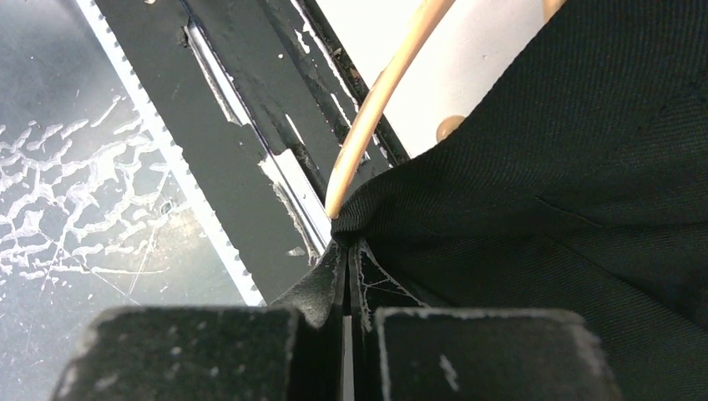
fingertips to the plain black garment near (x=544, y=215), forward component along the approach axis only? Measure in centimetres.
2.7 cm
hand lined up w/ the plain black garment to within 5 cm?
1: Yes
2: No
2: No
